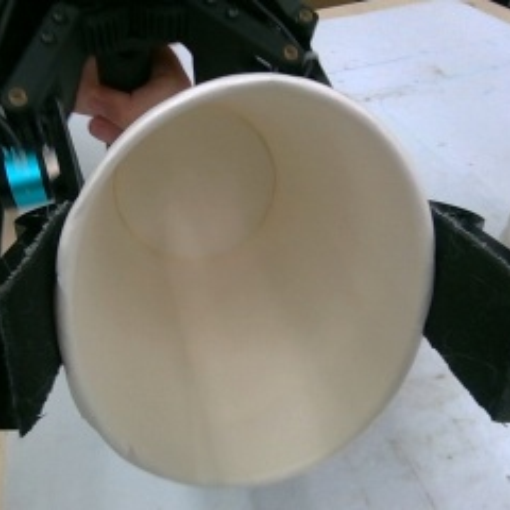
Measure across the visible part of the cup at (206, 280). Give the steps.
True span ≈ 7.4 cm
Opposite edges: (58, 280), (430, 280)
Apparent span = 430 - 58 = 372 px
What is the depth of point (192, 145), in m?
0.133
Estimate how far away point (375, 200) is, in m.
0.100
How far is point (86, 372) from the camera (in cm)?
9.0
